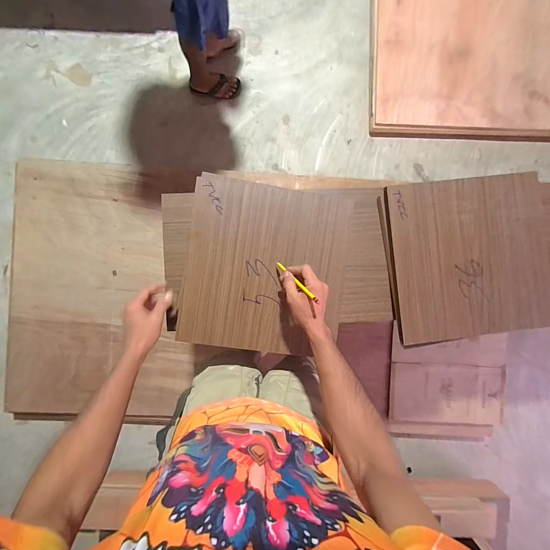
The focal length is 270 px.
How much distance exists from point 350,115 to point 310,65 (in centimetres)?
33.8

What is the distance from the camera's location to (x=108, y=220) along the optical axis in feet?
4.382

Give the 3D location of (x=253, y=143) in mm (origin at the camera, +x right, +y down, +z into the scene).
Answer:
(-118, -713, 1491)

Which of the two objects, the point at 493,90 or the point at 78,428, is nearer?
the point at 78,428

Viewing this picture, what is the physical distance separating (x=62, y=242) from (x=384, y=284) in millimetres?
1466

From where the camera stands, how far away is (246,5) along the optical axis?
1.433m

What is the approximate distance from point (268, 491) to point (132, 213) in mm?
1350

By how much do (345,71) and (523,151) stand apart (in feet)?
3.431

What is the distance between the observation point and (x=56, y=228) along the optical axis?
132.6 centimetres

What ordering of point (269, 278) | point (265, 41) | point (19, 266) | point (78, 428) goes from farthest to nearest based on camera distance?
point (265, 41)
point (19, 266)
point (269, 278)
point (78, 428)

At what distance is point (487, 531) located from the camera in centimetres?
130.6

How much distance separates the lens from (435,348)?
1.380m

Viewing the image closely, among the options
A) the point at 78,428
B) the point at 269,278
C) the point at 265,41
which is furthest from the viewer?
the point at 265,41

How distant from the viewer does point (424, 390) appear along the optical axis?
1425mm

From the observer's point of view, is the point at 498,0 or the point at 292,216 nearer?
the point at 292,216

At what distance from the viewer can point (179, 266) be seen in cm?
70.5

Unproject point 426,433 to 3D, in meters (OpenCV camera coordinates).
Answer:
(0.820, 0.858, 1.486)

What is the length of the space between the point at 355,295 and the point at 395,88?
51.29 inches

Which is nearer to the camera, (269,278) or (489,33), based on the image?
(269,278)

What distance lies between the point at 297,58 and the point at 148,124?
0.870 meters

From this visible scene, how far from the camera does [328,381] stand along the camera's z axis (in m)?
0.472

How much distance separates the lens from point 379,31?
4.640 ft

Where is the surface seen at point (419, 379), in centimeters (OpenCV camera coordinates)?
(74.6, 53.9, 141.9)
